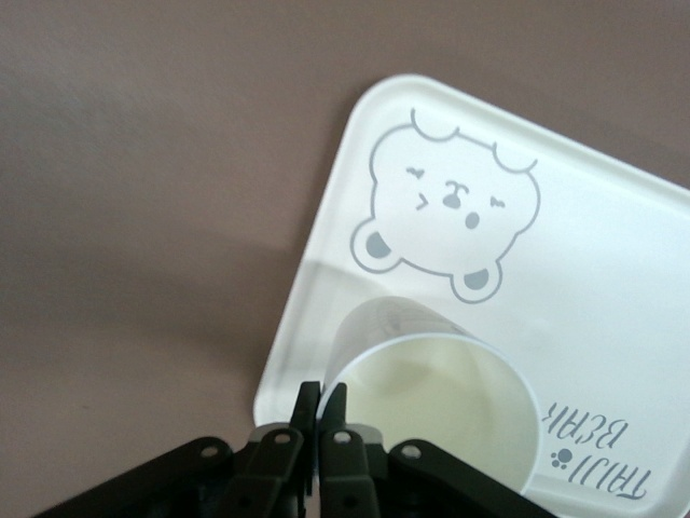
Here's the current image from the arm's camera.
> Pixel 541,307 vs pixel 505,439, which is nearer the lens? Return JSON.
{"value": "pixel 505,439"}
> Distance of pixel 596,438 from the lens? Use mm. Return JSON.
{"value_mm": 274}
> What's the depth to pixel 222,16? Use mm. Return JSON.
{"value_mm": 202}
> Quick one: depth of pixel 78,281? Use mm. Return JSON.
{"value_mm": 217}
